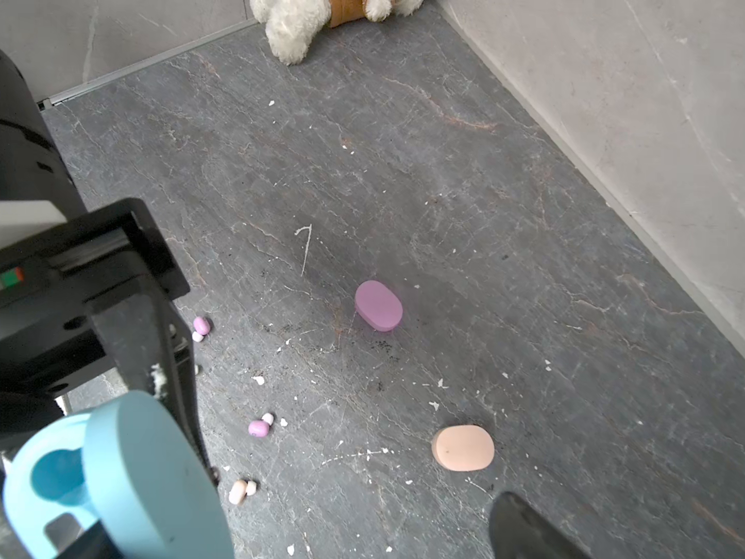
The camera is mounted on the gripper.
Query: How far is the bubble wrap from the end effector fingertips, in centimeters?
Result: Not found
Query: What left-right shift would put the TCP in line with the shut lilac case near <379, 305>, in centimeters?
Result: Right by 5.4 cm
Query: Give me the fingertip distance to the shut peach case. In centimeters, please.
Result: 29.7 cm
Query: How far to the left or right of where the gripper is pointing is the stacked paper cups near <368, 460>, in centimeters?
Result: Not in frame
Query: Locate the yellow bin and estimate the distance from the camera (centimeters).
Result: Yellow bin not found
